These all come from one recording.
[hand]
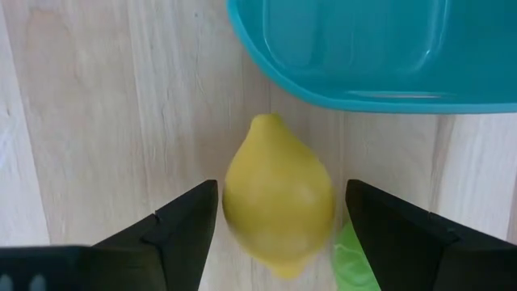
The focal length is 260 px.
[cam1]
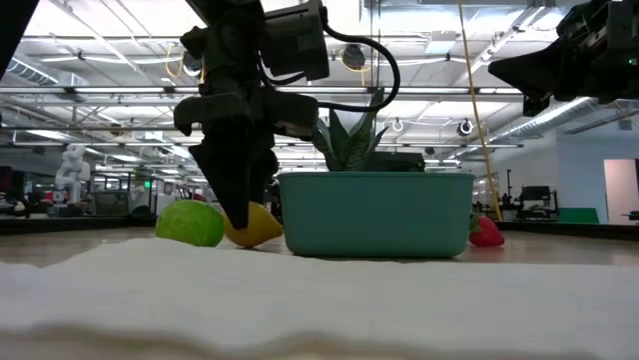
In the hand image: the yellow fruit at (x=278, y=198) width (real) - 5 centimetres.
